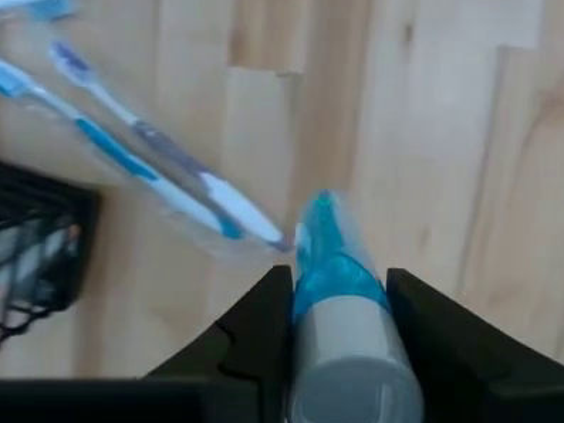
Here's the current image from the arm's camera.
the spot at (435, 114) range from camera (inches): 10.6
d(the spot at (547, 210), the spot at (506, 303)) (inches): 2.4
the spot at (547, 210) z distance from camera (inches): 10.7
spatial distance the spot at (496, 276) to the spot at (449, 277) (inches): 1.1
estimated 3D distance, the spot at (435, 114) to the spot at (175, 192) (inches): 6.4
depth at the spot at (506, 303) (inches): 11.1
